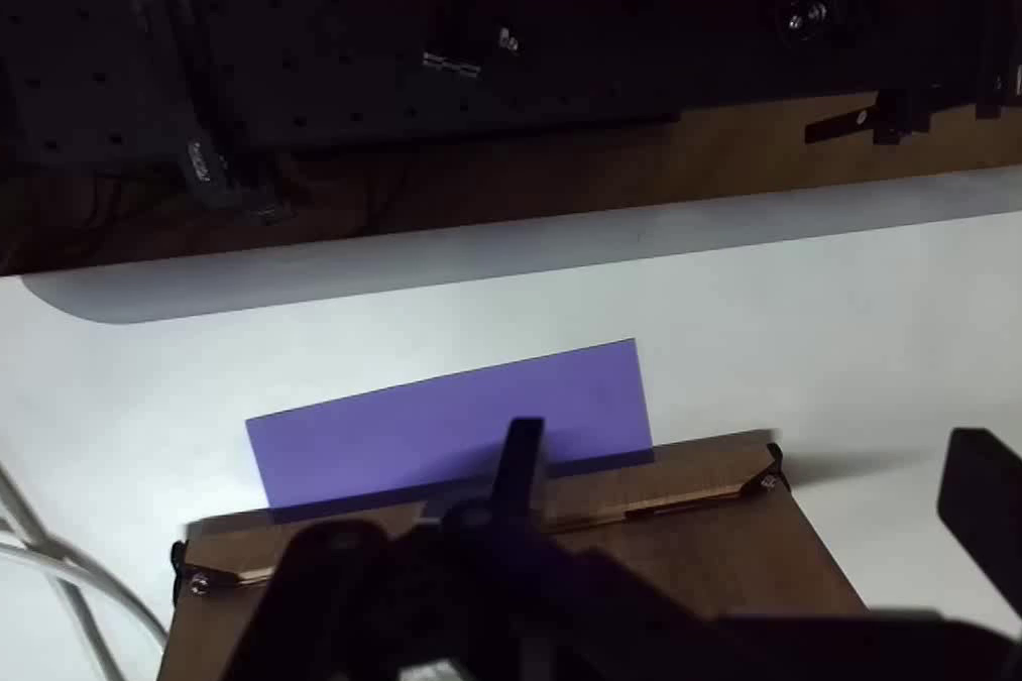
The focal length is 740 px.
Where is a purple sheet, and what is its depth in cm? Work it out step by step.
Position in the image: (410, 435)
Opposite edges: (259, 466), (643, 393)
Size in pixels = √((643 − 259)² + (466 − 393)²) = 391 px
True size ≈ 25.4 cm
Distance = focal length × true size ÷ size in pixels = 740 × 25.4 ÷ 391 = 48.1 cm
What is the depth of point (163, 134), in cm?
38.3
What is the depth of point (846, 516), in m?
0.590
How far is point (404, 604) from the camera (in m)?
0.111
